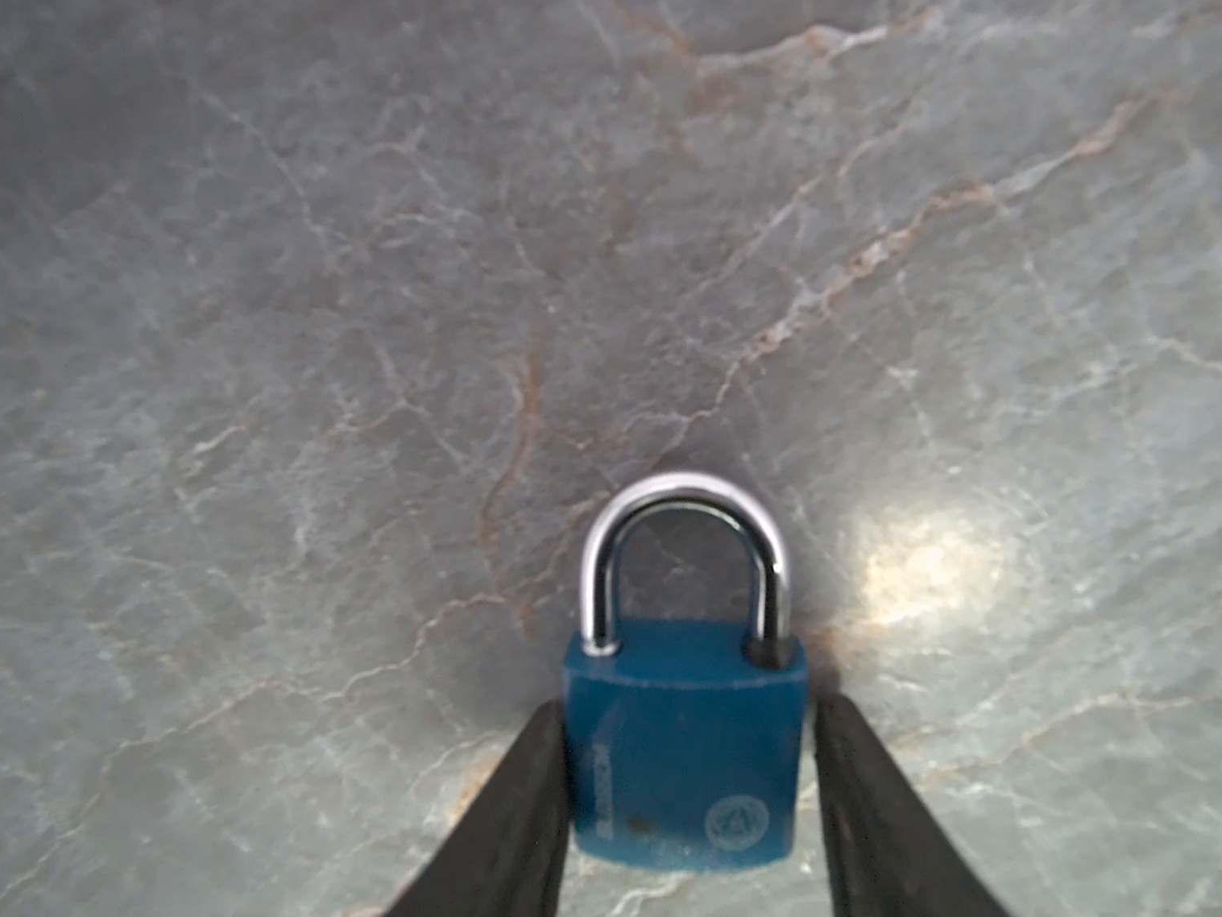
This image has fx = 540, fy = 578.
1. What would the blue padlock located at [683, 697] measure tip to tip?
about 6.1 centimetres
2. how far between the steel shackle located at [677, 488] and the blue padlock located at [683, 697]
about 2.9 centimetres
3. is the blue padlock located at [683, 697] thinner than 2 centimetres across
nope
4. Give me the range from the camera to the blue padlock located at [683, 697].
about 8.0 centimetres
